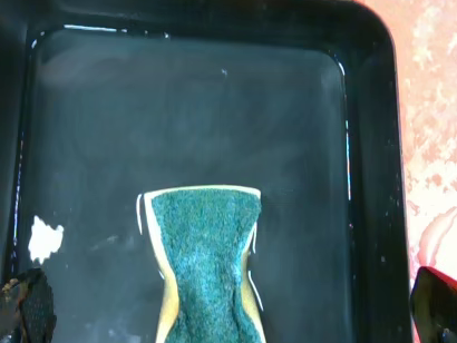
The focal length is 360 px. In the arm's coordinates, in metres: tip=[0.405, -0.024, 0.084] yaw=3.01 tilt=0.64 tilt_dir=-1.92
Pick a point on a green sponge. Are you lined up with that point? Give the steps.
Green sponge: at (206, 271)
Spot straight below the gripper: (207, 262)
Gap right in the picture ≈ 0.000 m
Gap up in the picture ≈ -0.003 m
Picture right, in the arm's axes = (cos(yaw), sin(yaw)) = (cos(3.01), sin(3.01)) = (-0.991, 0.131)
Picture up, in the arm's axes = (-sin(yaw), cos(yaw)) = (-0.131, -0.991)
Move = gap right * picture right + gap up * picture up = 0.000 * (-0.991, 0.131) + (-0.003) * (-0.131, -0.991) = (0.000, 0.003) m
Target = tip + move = (0.405, -0.024) + (0.000, 0.003) = (0.405, -0.021) m
Distance to move = sqrt(0.000^2 + 0.003^2) = 0.003 m
Lined up (within 0.02 m)? 0.003 < 0.02, so yes
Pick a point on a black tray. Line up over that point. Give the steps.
Black tray: at (187, 92)
Spot straight below the gripper: (207, 262)
Gap right in the picture ≈ -0.009 m
Gap up in the picture ≈ 0.087 m
Picture right, in the arm's axes = (cos(yaw), sin(yaw)) = (cos(3.01), sin(3.01)) = (-0.991, 0.131)
Picture up, in the arm's axes = (-sin(yaw), cos(yaw)) = (-0.131, -0.991)
Move = gap right * picture right + gap up * picture up = -0.009 * (-0.991, 0.131) + 0.087 * (-0.131, -0.991) = (-0.002, -0.087) m
Target = tip + move = (0.405, -0.024) + (-0.002, -0.087) = (0.403, -0.111) m
Distance to move = sqrt((-0.002)^2 + (-0.087)^2) = 0.087 m
Lined up before the move (within 0.02 m)? 0.087 >= 0.02, so no
